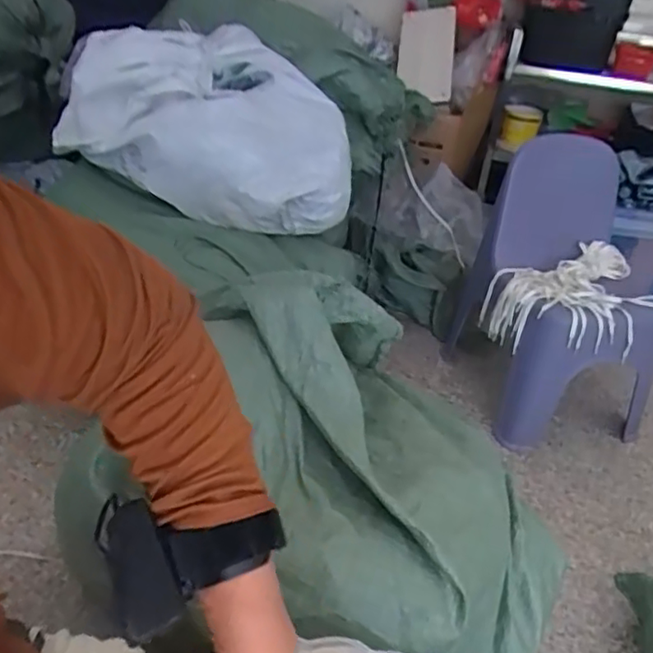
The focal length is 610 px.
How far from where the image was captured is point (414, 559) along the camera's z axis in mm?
613

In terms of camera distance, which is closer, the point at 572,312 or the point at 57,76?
the point at 572,312

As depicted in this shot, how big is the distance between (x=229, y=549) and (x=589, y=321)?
41.64 inches

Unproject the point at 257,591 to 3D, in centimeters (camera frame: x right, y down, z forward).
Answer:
(-3.8, 14.5, 33.5)

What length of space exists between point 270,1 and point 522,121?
0.81 meters

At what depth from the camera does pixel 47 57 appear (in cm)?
159.9

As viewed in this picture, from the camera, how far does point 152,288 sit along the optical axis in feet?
1.16

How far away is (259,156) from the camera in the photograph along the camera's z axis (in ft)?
3.86

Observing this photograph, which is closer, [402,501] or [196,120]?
[402,501]

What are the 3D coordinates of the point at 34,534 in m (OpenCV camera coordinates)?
(-0.495, 0.352, 1.040)

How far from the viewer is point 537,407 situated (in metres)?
1.39

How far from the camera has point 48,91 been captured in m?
1.62

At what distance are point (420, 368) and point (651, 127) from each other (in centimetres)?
102.0

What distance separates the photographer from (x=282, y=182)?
1199 mm

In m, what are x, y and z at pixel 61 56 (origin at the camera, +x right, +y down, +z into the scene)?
(-0.702, -0.715, 1.625)

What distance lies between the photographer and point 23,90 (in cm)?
162.7

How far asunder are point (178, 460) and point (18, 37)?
1.63 m

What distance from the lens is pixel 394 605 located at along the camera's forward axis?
0.58m

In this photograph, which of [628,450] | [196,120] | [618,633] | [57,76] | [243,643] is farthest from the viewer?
[57,76]

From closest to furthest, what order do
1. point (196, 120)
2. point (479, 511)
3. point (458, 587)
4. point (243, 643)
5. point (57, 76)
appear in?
point (243, 643) < point (458, 587) < point (479, 511) < point (196, 120) < point (57, 76)

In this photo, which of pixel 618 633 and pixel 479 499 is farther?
pixel 618 633

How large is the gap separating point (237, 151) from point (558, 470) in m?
0.93

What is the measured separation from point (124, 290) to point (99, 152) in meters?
1.02
